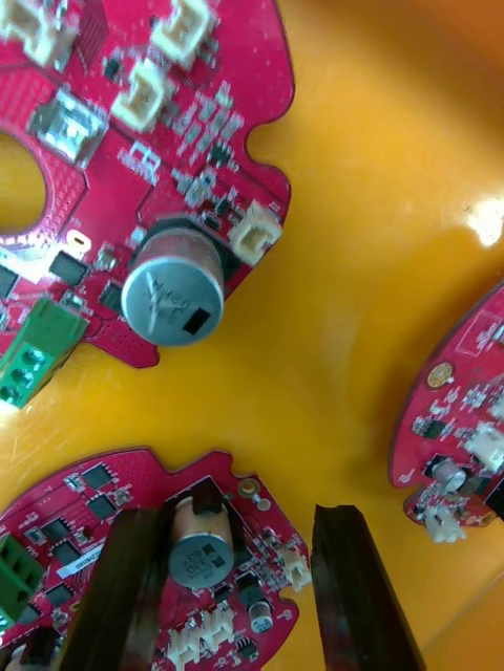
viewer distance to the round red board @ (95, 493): 10.8 cm
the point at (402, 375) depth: 10.5 cm
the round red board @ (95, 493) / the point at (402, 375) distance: 8.6 cm
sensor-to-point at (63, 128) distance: 6.5 cm
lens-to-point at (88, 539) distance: 11.4 cm
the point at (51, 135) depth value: 6.6 cm
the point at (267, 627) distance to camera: 13.4 cm
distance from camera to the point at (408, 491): 12.3 cm
